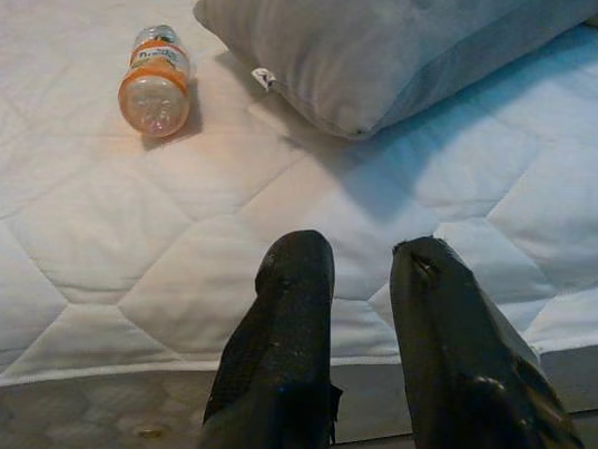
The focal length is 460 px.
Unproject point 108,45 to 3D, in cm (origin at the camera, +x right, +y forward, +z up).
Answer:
(-22.6, 55.0, 21.3)

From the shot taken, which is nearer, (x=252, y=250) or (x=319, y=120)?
(x=319, y=120)

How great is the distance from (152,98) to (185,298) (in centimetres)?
16.1

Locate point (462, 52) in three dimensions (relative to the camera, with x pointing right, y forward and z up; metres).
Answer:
(0.111, 0.301, 0.116)

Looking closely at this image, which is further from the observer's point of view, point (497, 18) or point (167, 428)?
point (167, 428)

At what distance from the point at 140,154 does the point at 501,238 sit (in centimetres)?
29.9

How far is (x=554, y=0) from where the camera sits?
0.319 m

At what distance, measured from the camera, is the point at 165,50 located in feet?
1.363

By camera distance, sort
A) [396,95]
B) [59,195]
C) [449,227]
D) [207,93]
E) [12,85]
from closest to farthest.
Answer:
1. [396,95]
2. [449,227]
3. [59,195]
4. [207,93]
5. [12,85]

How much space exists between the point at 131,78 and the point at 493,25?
0.273 meters

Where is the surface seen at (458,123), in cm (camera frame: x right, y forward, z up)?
(12.9, 36.1, 8.2)

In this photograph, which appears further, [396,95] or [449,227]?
[449,227]

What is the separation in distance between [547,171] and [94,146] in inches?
14.88

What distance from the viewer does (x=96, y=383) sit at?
382mm

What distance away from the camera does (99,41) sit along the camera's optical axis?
0.561 m

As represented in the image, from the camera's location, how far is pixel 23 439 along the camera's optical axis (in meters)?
0.468

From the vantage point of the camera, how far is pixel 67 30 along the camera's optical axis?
0.598m

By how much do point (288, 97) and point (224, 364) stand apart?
281 mm

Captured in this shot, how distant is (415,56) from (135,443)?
47.0cm

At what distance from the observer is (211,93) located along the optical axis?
1.438 ft

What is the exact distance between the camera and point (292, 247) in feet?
0.289

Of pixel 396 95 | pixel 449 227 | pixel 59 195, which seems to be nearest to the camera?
pixel 396 95

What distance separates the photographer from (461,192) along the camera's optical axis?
1.088ft
